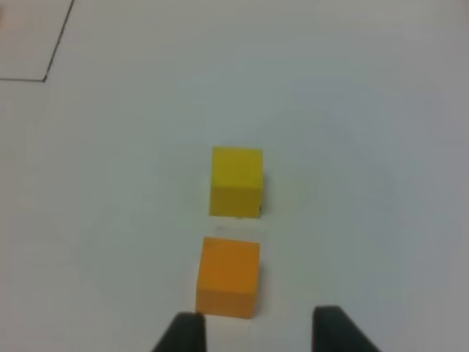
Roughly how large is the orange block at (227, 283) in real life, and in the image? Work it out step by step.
Physical span ≈ 5.3 cm
Opposite edges: (224, 315), (233, 240)
Apparent span = √((233 − 224)² + (315 − 240)²) = 76 px
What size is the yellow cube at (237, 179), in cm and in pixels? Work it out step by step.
Physical span ≈ 5.5 cm
Opposite edges: (235, 216), (239, 148)
Apparent span = √((239 − 235)² + (216 − 148)²) = 68 px
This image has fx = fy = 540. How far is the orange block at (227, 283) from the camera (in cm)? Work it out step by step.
Depth = focal length × physical span ÷ apparent span = 540 × 5.3 ÷ 76 = 37.7 cm
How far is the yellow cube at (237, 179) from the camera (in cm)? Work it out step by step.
Depth = focal length × physical span ÷ apparent span = 540 × 5.5 ÷ 68 = 43.7 cm
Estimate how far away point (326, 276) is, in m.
0.414
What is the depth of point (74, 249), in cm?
41.5
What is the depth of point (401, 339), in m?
0.387
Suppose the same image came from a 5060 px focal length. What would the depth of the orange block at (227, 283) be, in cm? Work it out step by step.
Depth = focal length × physical span ÷ apparent span = 5060 × 5.3 ÷ 76 = 352.9 cm
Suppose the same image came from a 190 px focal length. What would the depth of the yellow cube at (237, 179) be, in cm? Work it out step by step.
Depth = focal length × physical span ÷ apparent span = 190 × 5.5 ÷ 68 = 15.4 cm
